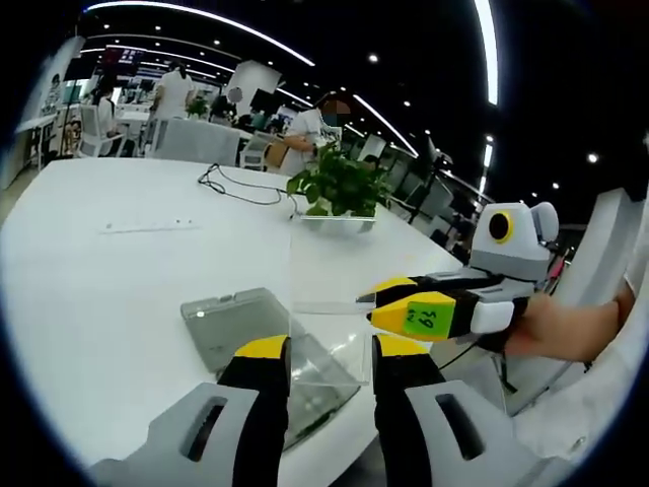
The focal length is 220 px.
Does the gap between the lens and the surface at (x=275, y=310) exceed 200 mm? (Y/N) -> Y
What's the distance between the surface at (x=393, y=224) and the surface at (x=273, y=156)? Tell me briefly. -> Somewhere around 4007 mm.
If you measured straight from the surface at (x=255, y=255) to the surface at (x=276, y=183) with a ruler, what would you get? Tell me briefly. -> Roughly 703 mm in a straight line.
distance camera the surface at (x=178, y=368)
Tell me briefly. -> Around 187 mm.
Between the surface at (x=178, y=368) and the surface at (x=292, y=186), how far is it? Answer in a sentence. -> I'd say 581 mm.
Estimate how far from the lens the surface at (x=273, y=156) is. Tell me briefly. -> 4548 mm.
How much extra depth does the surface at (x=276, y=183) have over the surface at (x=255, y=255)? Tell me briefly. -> Roughly 603 mm.
